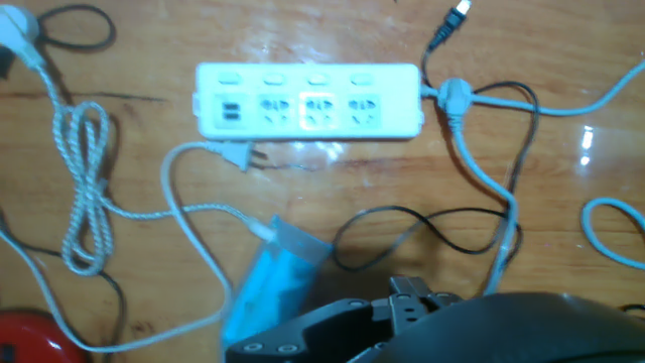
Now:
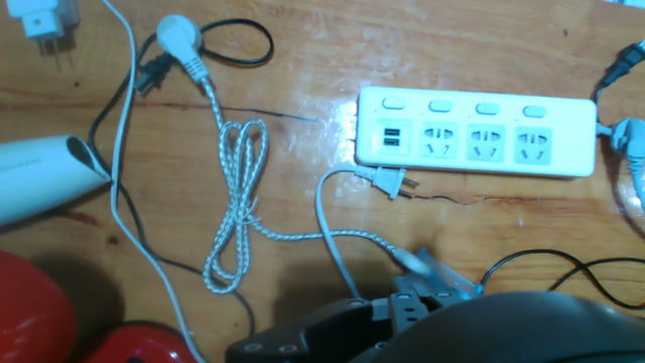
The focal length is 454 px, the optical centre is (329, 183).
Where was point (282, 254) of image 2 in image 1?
[144, 232]
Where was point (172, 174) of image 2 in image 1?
[28, 164]
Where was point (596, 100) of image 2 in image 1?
[425, 63]
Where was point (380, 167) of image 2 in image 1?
[227, 141]
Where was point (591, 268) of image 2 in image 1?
[431, 220]
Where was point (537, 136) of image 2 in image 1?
[366, 102]
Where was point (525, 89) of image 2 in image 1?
[362, 57]
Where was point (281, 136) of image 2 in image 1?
[131, 118]
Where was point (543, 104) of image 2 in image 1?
[369, 71]
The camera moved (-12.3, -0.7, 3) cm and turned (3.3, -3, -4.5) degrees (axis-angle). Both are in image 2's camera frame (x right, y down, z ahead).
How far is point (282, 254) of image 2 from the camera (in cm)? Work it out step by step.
Match in image 1: (144, 232)
Lens distortion: small
Without the rotation = (144, 232) rotated by (-3.3, 3, 4.5) degrees = (166, 244)
Shift in x = 166 − 282 = -116 px
Pixels from centre = 166 − 329 = -163 px
Depth = (focal length × move right − pixels from centre × move ahead) ÷ shift = (454 × (-12.3) − (-163) × 3) ÷ (-116) = (-5584.2 − (-489)) ÷ (-116) = -5095.2 ÷ (-116) = 43.9 cm
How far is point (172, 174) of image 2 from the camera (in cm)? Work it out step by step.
Match in image 1: (28, 164)
Lens distortion: small
Without the rotation = (28, 164) rotated by (-3.3, 3, 4.5) degrees = (63, 168)
Shift in x = 63 − 172 = -109 px
Pixels from centre = 63 − 329 = -266 px
Depth = (focal length × move right − pixels from centre × move ahead) ÷ shift = (454 × (-12.3) − (-266) × 3) ÷ (-109) = (-5584.2 − (-798)) ÷ (-109) = -4786.2 ÷ (-109) = 43.9 cm
